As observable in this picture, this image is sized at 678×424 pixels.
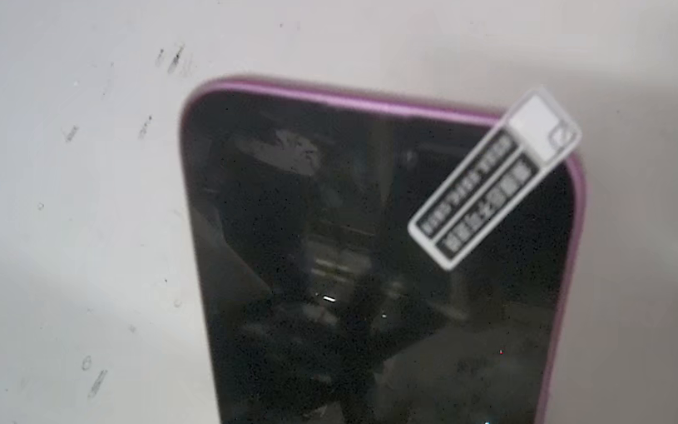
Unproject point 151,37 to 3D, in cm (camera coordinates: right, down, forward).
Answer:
(-9.3, -8.0, 32.9)

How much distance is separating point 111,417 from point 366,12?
0.21 m

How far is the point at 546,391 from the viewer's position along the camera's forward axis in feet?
0.31

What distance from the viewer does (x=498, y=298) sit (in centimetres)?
9.2

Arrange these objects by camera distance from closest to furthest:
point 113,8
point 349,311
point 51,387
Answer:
point 349,311, point 51,387, point 113,8

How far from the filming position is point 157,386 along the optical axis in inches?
9.37

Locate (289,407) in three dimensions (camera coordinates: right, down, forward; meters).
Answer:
(-0.010, 0.040, 0.119)

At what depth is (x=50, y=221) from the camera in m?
0.29

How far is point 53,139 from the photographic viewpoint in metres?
0.32

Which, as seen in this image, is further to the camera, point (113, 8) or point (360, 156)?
point (113, 8)

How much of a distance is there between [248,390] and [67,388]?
16.2cm

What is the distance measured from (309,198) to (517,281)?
0.04 meters

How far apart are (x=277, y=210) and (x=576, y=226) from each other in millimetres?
52

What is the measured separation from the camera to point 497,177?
0.09 meters

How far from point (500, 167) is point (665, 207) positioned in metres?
0.16

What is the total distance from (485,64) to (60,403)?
0.23 meters

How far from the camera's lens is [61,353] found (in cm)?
25.9

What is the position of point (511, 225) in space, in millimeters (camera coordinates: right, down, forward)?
(28, 2, 88)

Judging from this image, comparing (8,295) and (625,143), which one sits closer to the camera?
(625,143)

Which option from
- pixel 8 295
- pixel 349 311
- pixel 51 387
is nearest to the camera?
pixel 349 311

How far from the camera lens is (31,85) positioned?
33.8cm

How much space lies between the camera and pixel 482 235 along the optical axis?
0.09 metres

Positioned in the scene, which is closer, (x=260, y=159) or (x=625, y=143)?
(x=260, y=159)
